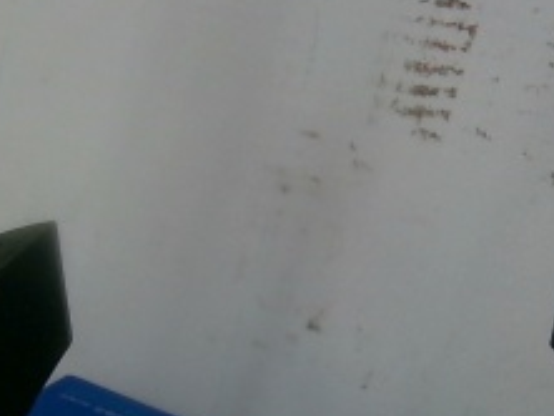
**Compute the depth of pixel x=256, y=189 in camera coordinates. Report lengths in centimeters. Roughly is fine. Number only.**
30

**How far do you reckon pixel x=277, y=347 is from pixel x=302, y=16? Report lengths in centimeters. Roughly is fine. Number only.**
18

**Depth estimate for pixel x=389, y=48, please. Report lengths in centimeters. Roughly is fine. Number only.**
29

